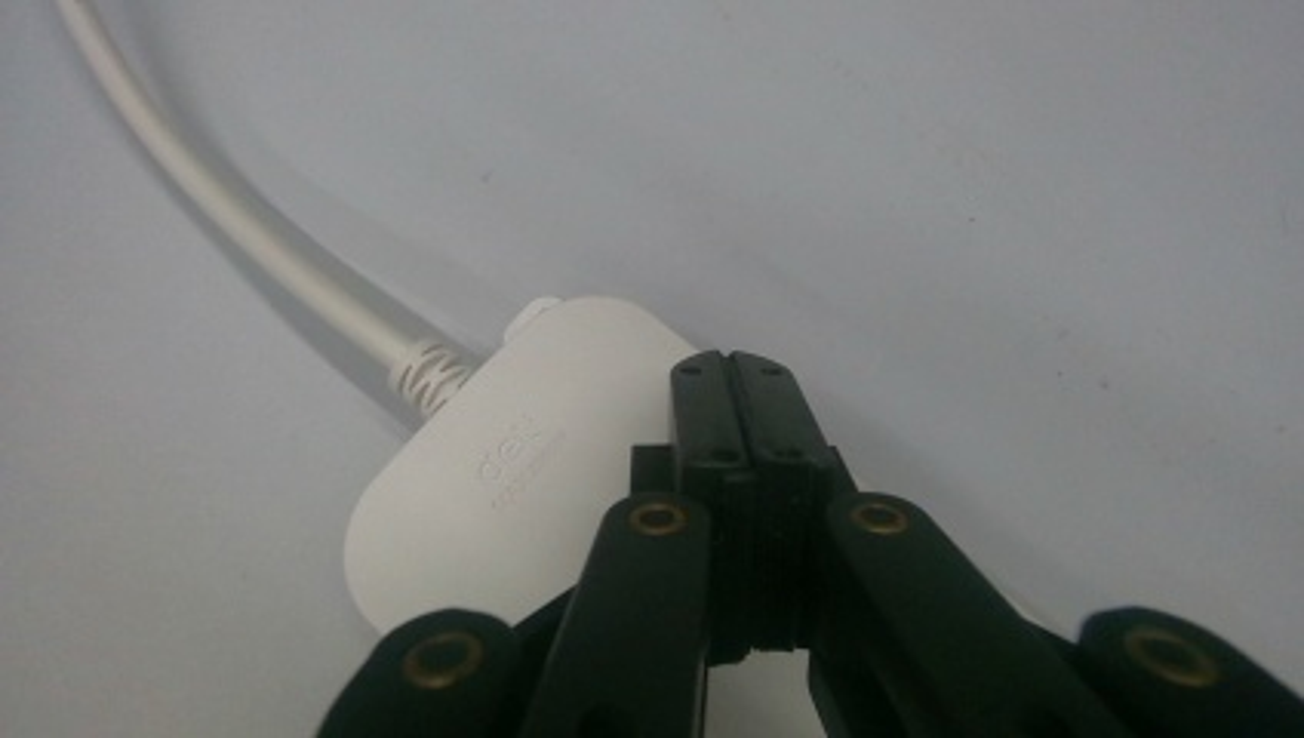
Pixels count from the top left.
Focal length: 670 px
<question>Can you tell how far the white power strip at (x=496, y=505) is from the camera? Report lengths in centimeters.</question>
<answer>~11.3cm</answer>
